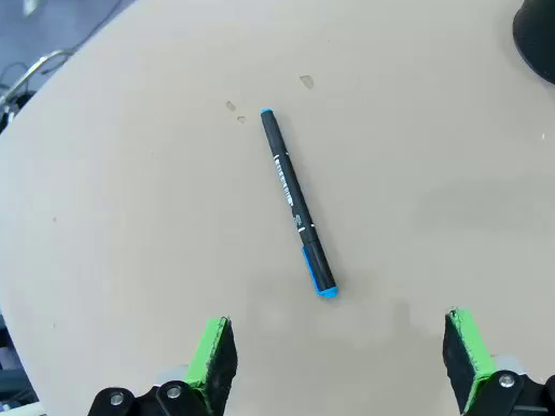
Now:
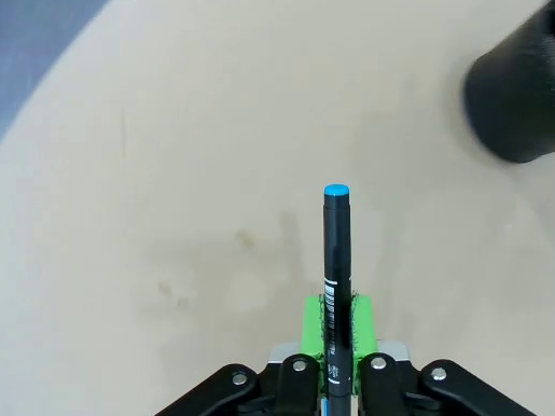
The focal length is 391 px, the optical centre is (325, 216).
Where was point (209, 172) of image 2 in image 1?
[298, 28]
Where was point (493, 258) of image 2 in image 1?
[526, 159]
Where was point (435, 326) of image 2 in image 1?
[456, 202]
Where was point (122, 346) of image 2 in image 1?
[176, 143]
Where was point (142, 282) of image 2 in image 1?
[215, 95]
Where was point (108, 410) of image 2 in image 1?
[137, 199]
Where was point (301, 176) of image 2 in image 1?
[368, 44]
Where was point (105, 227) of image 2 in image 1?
[203, 52]
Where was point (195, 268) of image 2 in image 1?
[261, 92]
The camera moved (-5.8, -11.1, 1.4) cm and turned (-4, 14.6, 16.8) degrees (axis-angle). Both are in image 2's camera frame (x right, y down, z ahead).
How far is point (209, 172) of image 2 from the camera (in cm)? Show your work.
In image 1: (298, 28)
Lens distortion: too large to triangulate
Depth ≈ 22.8 cm
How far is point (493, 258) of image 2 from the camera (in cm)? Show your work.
In image 1: (526, 159)
Lens distortion: too large to triangulate
Depth ≈ 24.3 cm
